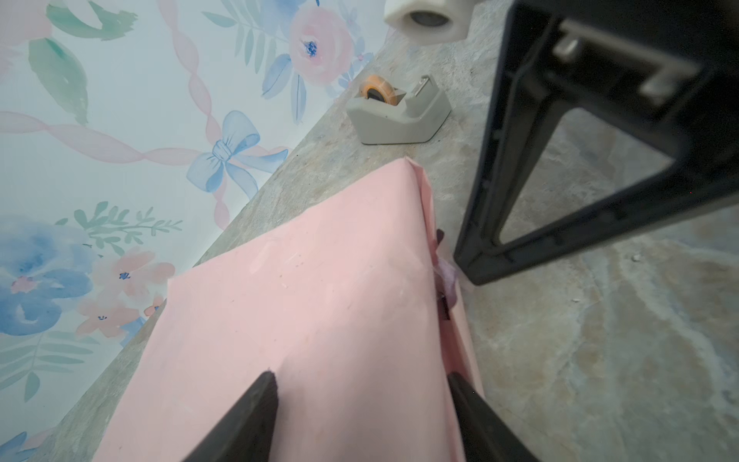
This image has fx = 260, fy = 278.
From the camera's viewpoint, the closer of the spot at x=161, y=262 and the spot at x=626, y=303 is the spot at x=626, y=303.
Weighing the spot at x=138, y=242 against the spot at x=387, y=396 for camera distance, the nearer is the spot at x=387, y=396.
The spot at x=452, y=57 has a depth from the camera of 348 mm.
From the lens, the spot at x=502, y=306 is about 146 mm away.
In camera coordinates, the spot at x=68, y=137 has a depth of 348 mm.
The distance separating the spot at x=138, y=242 and the spot at x=452, y=57 is roughly 538 mm.
